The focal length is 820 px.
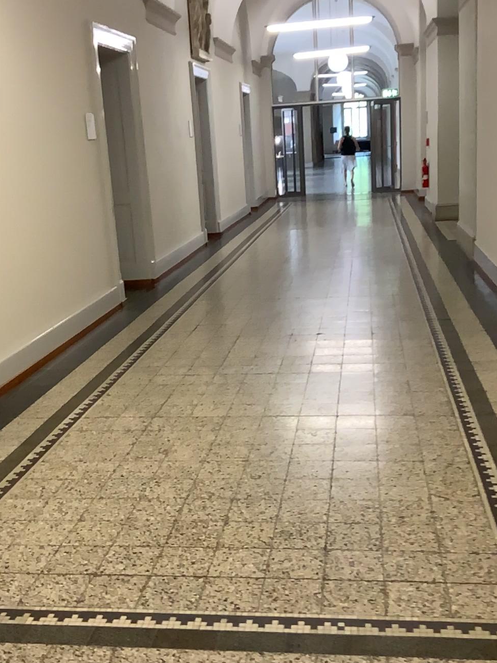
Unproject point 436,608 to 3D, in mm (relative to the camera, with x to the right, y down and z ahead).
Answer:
(587, 864, 2574)

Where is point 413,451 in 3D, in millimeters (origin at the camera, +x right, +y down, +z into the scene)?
(765, 554, 3796)

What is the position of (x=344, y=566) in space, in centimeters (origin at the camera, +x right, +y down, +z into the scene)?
(33, 81, 285)

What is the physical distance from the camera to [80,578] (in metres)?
2.87

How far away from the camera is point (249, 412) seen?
4.44 m

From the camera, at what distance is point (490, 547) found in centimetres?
292

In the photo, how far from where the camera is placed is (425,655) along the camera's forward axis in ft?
7.72

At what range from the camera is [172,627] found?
2.55 meters

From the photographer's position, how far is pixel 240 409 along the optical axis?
451 centimetres

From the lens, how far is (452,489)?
3381 mm

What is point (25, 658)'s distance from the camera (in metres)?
2.43

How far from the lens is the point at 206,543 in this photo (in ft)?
10.0

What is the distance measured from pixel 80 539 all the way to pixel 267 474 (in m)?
0.90
